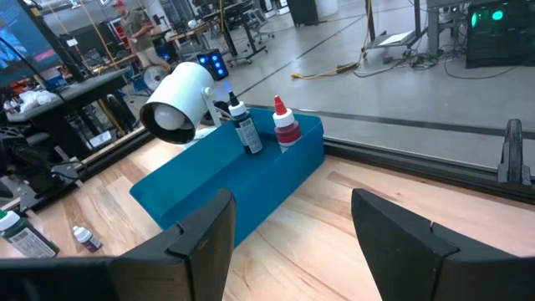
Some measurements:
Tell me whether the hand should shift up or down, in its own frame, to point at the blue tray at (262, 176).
It's down in the gripper's frame.

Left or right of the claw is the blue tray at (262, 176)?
Hmm, left.

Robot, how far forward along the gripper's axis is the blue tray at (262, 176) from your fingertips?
Something like 20.0 cm.

